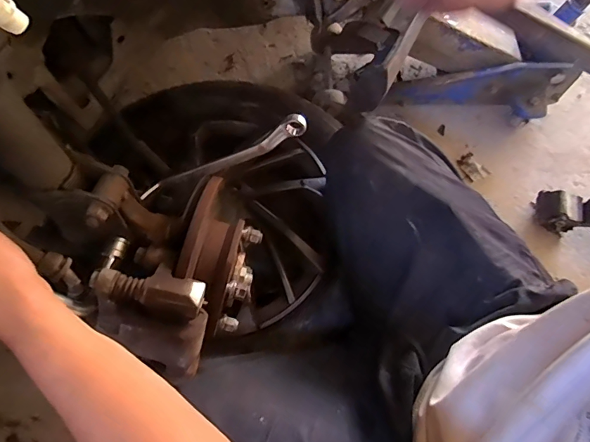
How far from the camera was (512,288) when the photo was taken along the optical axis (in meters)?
0.484

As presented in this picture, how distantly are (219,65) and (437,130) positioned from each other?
1.892ft

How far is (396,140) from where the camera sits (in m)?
0.594

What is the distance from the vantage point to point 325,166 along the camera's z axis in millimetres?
721

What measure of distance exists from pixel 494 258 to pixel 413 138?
21.3 centimetres

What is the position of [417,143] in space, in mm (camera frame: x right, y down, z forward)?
(182, -116, 605)

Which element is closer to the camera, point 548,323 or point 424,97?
point 548,323

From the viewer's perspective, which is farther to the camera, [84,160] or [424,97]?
[424,97]

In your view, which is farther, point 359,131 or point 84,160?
point 359,131

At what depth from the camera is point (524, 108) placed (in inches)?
35.09

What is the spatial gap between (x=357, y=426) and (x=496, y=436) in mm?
177

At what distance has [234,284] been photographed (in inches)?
17.72

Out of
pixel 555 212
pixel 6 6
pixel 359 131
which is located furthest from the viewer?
pixel 555 212

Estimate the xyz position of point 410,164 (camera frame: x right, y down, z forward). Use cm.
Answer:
(16.0, -7.8, 56.5)

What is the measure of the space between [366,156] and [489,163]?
0.504 metres

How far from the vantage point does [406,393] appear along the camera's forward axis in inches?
17.94

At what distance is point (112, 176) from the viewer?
0.381 meters

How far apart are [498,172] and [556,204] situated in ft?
0.470

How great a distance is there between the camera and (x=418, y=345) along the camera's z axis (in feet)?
1.609

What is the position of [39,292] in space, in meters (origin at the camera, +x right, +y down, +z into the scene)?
(-0.170, 0.048, 0.269)

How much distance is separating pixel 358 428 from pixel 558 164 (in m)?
0.816

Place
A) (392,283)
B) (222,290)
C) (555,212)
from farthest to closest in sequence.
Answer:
(555,212) → (392,283) → (222,290)

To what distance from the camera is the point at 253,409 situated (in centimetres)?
46.2
